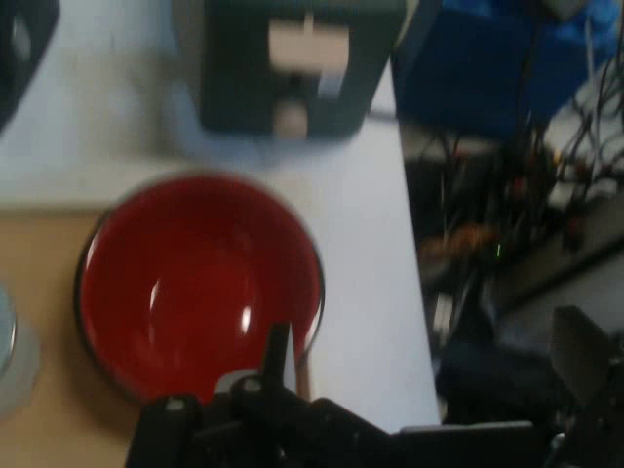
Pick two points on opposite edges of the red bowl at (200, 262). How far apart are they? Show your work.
Actual size ~ 15.5 cm
Opposite edges: (83, 336), (307, 235)
Size in pixels = sqrt((307 - 83)**2 + (336 - 235)**2) = 246 px
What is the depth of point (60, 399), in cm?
39.2
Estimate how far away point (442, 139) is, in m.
1.227
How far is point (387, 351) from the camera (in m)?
0.450
